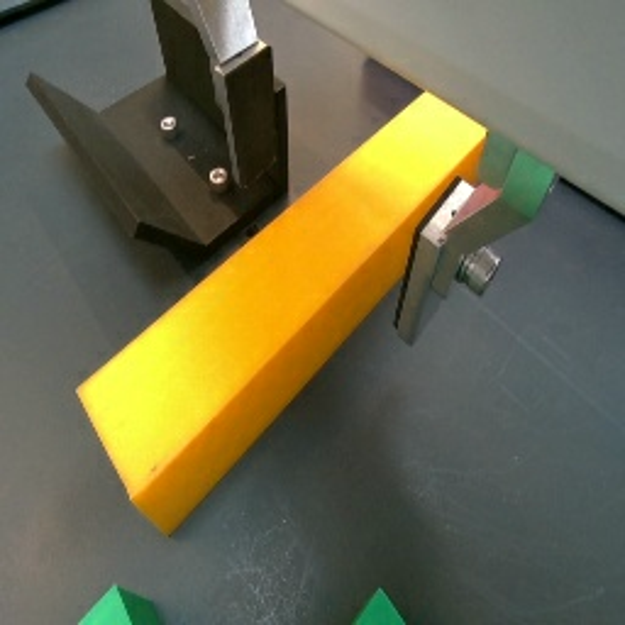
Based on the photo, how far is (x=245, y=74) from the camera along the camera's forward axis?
139 mm

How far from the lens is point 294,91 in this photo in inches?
10.38

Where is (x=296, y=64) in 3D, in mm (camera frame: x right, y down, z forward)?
(-7, -137, 279)

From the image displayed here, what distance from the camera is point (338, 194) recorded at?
16.4 centimetres

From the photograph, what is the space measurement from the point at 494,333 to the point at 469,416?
0.120 feet

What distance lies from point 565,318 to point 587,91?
0.532 feet

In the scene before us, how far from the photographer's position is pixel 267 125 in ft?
0.52

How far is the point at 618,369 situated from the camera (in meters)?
0.17

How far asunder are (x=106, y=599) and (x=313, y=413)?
8.6 centimetres

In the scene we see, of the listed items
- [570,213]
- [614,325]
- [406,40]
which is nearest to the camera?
[406,40]

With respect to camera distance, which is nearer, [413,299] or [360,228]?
[413,299]

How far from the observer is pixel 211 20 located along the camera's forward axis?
125 millimetres

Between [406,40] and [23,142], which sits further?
[23,142]

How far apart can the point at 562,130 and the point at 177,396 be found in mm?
112

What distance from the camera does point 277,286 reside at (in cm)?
14.2

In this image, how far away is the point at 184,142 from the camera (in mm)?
228

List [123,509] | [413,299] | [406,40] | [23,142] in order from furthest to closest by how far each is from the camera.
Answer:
1. [23,142]
2. [123,509]
3. [413,299]
4. [406,40]

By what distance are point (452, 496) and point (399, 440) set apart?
25 mm

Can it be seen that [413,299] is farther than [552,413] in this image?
No

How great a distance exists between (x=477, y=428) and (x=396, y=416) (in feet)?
0.11

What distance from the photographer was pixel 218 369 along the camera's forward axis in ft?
0.42

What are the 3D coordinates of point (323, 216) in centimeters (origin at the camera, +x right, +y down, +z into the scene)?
(0.7, -3.0, 15.8)

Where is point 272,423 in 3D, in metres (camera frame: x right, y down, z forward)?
(-0.014, 0.035, 0.158)
